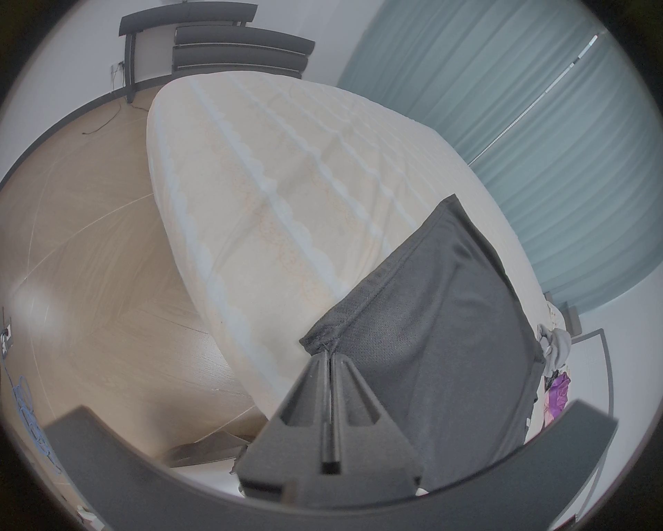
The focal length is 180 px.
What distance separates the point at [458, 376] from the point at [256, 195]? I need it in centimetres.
26.2 cm.
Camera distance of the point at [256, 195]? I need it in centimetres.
13.9 cm.
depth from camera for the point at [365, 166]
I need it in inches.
9.0 in.
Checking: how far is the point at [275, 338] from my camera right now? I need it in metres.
0.107 m.
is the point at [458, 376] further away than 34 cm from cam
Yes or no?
No.
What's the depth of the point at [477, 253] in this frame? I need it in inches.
10.8 in.
